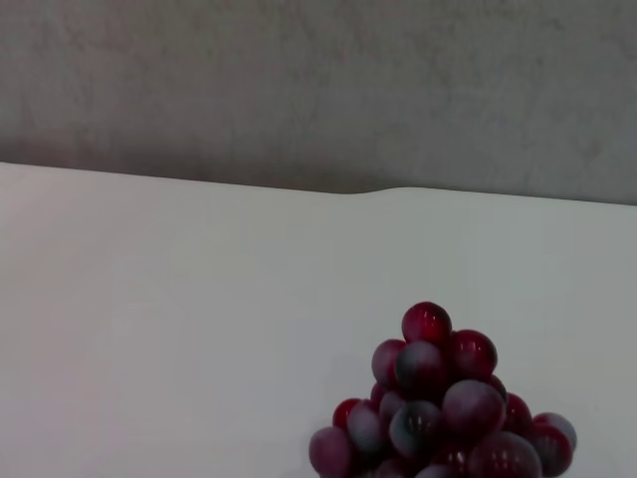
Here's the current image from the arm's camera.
the spot at pixel (x=241, y=131) depth beyond the spot at pixel (x=182, y=406) - 0.211 metres
more distant: the spot at pixel (x=29, y=185) or the spot at pixel (x=277, y=293) - The spot at pixel (x=29, y=185)
the spot at pixel (x=256, y=358) depth estimate - 0.323 metres
depth reading for the spot at pixel (x=123, y=227) - 0.443 metres
3D distance between the spot at pixel (x=182, y=406) and the spot at pixel (x=123, y=227) - 0.192 metres
the spot at pixel (x=385, y=153) z distance from camera - 0.489 metres
